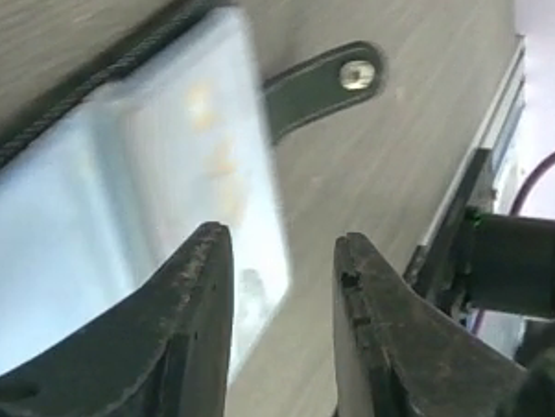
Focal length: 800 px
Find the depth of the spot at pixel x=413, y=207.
0.434m
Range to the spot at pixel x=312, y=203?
0.300m
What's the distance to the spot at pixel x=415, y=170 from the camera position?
0.433m
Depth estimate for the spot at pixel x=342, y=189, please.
0.329m
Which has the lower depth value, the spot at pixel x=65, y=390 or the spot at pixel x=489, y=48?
The spot at pixel x=65, y=390
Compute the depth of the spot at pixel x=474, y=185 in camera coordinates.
0.541m
